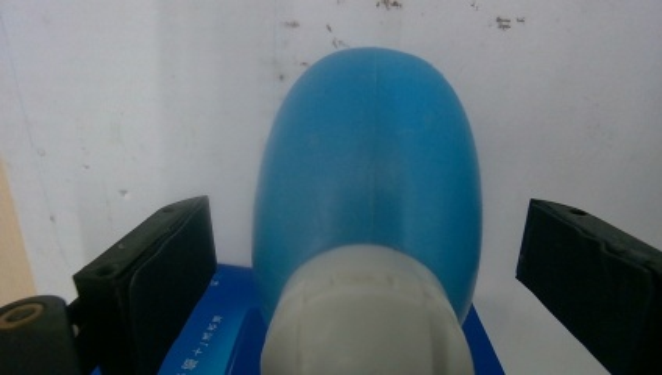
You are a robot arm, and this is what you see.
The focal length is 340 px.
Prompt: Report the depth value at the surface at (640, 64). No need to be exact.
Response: 0.20 meters

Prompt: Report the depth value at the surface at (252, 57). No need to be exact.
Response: 0.22 meters

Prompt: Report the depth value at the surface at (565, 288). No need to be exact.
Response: 0.08 meters

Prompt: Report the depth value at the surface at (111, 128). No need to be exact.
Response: 0.24 meters

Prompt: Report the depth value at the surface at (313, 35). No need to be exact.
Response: 0.21 meters

